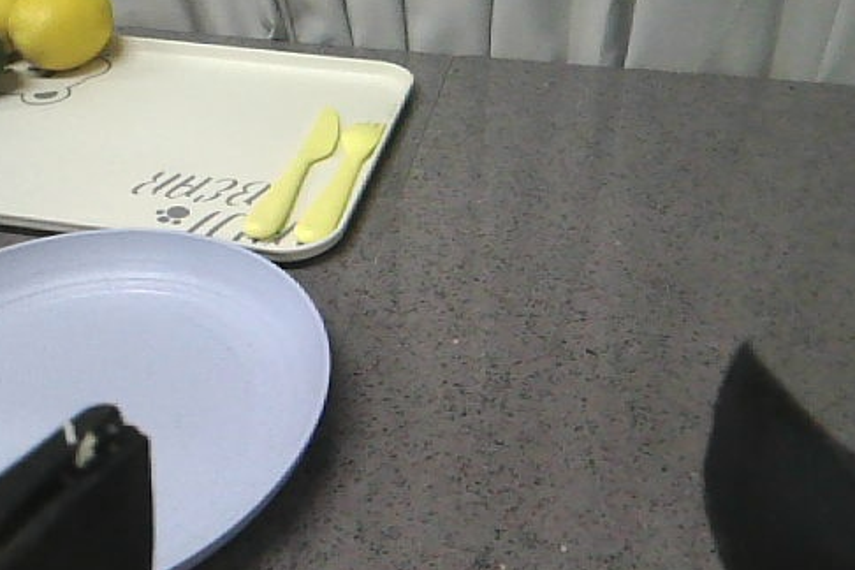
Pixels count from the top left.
Q: For the plate at (169, 326), what's the left/right correction for the gripper? Write numbers in words.
A: left twelve centimetres
Q: How far does the arm still need to advance before the fingertips are even with the plate at (169, 326)? Write numbers in words.
A: twenty-nine centimetres
